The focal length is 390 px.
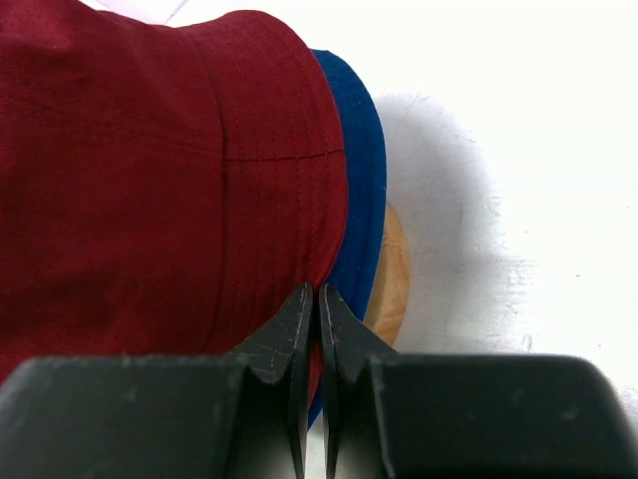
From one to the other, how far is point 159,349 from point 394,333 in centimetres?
13.0

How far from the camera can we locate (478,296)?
0.627 ft

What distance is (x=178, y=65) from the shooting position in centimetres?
13.5

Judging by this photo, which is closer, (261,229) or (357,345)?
(357,345)

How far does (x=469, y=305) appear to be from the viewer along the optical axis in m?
0.194

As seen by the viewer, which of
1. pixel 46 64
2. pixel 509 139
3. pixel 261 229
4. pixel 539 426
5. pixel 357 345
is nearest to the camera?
pixel 539 426

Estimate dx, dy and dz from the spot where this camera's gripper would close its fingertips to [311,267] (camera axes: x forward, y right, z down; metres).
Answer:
(-0.004, 0.001, -0.008)

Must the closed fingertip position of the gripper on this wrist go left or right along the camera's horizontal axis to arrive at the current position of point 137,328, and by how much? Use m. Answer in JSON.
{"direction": "left", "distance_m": 0.053}

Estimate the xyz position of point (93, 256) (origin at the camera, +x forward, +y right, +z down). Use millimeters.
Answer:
(111, -64, 5)

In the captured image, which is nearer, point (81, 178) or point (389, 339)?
point (81, 178)

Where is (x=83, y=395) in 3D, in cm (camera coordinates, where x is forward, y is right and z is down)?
(3.2, -1.9, 1.3)

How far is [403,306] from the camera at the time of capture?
21.7cm

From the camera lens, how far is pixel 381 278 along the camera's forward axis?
0.697 feet

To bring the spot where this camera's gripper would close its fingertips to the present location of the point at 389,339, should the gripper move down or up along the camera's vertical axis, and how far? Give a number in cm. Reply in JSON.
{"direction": "down", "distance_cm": 3.7}

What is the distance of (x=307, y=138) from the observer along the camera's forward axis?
151mm

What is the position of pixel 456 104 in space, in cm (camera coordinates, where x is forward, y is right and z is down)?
(22.8, 8.1, -7.8)

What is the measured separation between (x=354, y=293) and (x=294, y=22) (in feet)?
1.108

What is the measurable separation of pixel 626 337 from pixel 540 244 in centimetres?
4.8

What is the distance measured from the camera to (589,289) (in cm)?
15.9

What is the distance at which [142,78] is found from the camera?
0.401ft

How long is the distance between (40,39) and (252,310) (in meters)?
0.104

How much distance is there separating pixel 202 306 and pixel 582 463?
117 mm

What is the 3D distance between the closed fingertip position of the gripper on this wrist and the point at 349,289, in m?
0.015

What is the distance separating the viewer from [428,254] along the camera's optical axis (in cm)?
21.7

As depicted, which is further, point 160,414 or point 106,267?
point 106,267

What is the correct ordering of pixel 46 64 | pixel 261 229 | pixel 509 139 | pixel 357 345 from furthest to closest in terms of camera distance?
pixel 509 139, pixel 261 229, pixel 46 64, pixel 357 345

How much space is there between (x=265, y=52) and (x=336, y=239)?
81mm
